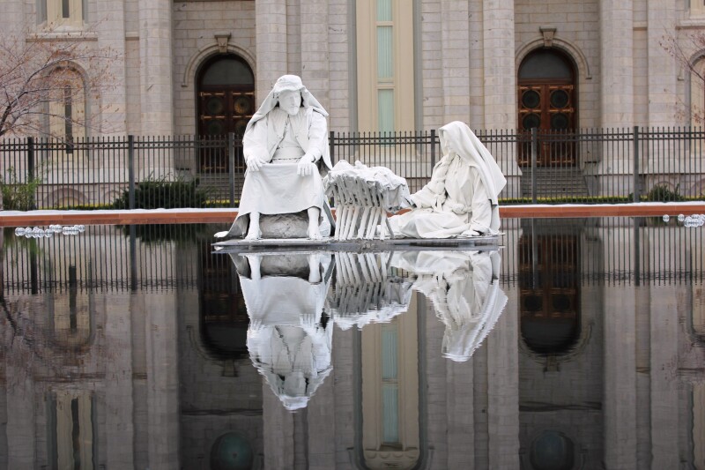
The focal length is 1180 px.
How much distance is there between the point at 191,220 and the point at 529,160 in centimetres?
1359

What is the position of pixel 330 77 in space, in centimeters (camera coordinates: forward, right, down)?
(3541, -68, -475)

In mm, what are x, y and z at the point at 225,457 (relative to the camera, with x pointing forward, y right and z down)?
(4906, -531, 927)

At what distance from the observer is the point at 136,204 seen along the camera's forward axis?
1212 inches

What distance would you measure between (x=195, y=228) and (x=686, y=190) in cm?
1750

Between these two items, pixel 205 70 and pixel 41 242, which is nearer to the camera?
pixel 41 242

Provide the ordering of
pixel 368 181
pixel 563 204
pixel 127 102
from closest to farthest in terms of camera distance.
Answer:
pixel 368 181, pixel 563 204, pixel 127 102

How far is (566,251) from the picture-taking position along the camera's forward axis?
15805mm

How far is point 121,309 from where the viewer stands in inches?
381

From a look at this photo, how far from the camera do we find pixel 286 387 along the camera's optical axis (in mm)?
6152

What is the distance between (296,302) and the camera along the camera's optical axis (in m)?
9.55

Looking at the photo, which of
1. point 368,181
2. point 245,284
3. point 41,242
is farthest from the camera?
point 41,242

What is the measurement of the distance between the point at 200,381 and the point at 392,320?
235 cm

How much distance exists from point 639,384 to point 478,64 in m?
30.1

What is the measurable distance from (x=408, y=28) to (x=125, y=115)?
908cm

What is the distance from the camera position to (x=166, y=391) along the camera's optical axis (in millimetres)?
6215

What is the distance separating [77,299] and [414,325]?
12.3ft

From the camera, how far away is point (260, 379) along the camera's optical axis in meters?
6.39

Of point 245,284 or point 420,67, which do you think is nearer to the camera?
point 245,284

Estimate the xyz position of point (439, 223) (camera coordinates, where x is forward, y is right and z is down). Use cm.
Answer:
(1702, 126, -17)

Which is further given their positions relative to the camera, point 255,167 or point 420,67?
point 420,67

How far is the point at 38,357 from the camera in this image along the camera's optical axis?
7234 millimetres

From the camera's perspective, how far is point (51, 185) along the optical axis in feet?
115
